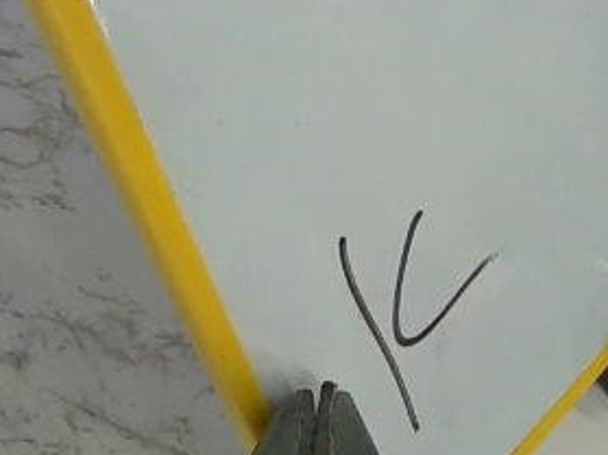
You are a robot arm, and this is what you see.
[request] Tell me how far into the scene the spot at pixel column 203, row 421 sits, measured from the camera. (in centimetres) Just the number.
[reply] 21.0
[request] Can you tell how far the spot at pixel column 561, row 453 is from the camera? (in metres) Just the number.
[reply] 0.243
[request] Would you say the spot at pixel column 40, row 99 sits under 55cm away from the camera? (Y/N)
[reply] Y
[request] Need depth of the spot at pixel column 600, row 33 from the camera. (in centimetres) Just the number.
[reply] 18.9
